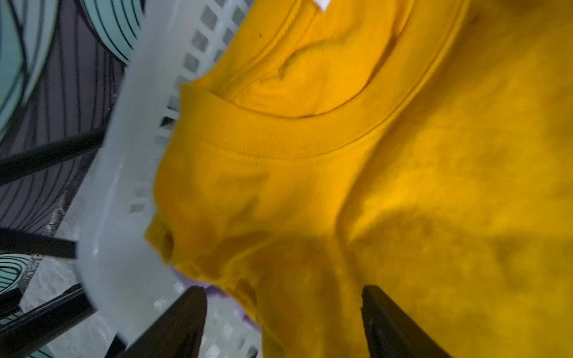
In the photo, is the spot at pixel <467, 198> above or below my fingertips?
above
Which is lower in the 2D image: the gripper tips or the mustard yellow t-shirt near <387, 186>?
the gripper tips
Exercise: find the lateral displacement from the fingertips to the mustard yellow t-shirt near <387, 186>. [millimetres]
right 56 millimetres
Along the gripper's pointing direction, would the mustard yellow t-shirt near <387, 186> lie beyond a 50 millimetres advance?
no
